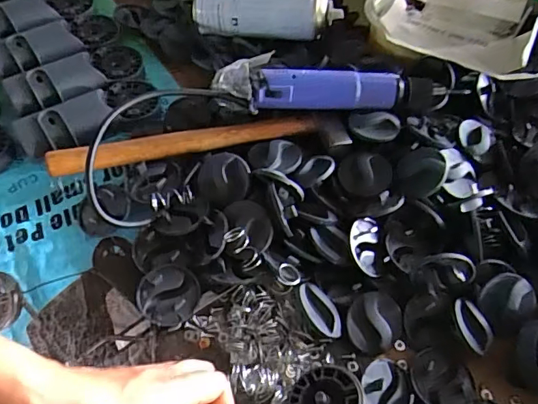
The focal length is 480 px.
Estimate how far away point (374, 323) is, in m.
0.445
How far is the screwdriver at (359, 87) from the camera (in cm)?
54.1
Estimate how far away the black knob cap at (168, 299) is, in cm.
45.0
